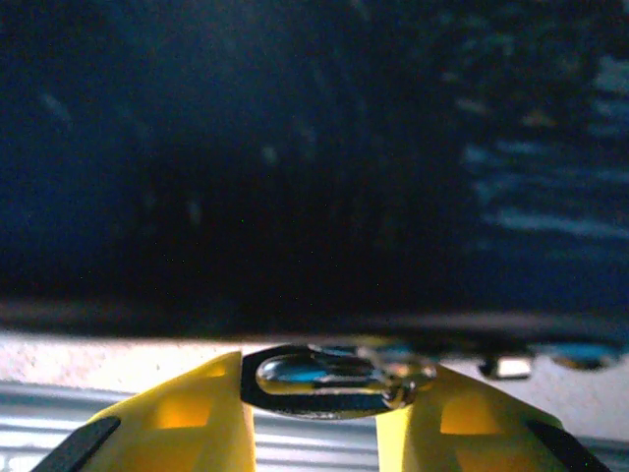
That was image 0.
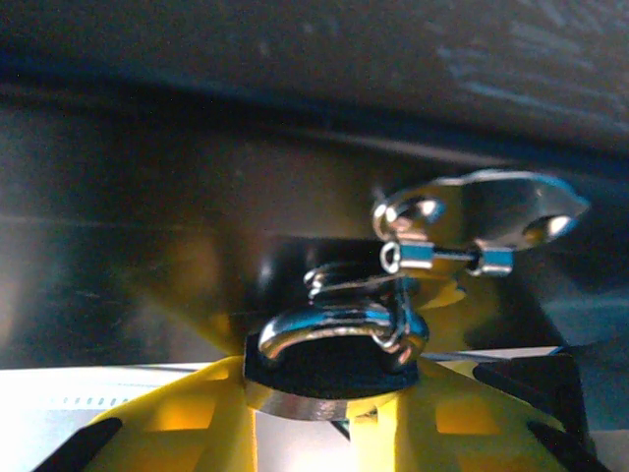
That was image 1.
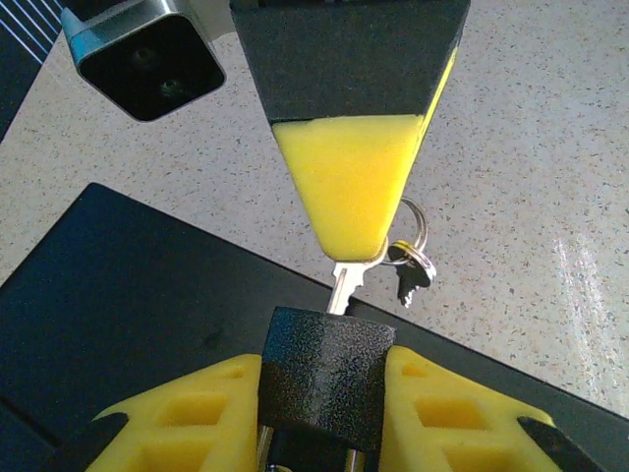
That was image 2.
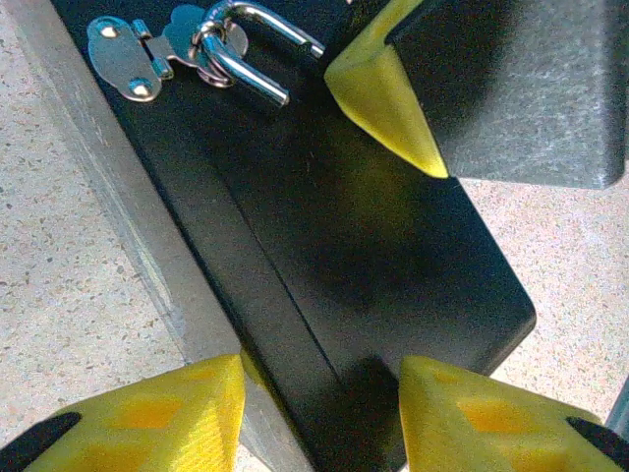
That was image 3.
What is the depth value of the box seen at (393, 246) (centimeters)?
approx. 10.3 cm

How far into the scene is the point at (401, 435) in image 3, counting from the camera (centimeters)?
approx. 9.1 cm

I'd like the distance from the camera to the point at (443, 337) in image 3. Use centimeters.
approx. 10.2 cm

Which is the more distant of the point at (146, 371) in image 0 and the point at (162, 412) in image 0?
the point at (146, 371) in image 0

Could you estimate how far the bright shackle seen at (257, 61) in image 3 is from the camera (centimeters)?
approx. 10.4 cm

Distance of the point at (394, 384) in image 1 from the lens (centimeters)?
approx. 6.9 cm

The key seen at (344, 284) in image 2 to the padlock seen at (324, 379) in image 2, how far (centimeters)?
approx. 2.6 cm

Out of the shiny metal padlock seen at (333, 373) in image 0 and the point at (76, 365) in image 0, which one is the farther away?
the point at (76, 365) in image 0

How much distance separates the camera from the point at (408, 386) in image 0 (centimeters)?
approx. 7.2 cm

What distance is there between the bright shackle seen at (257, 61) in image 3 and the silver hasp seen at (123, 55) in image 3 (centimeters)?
approx. 3.3 cm

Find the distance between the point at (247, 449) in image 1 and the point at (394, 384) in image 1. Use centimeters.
approx. 2.8 cm

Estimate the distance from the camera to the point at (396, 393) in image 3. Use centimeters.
approx. 9.3 cm

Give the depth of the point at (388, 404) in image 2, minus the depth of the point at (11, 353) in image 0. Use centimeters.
-19.2 cm

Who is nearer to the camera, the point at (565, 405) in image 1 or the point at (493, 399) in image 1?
the point at (493, 399) in image 1

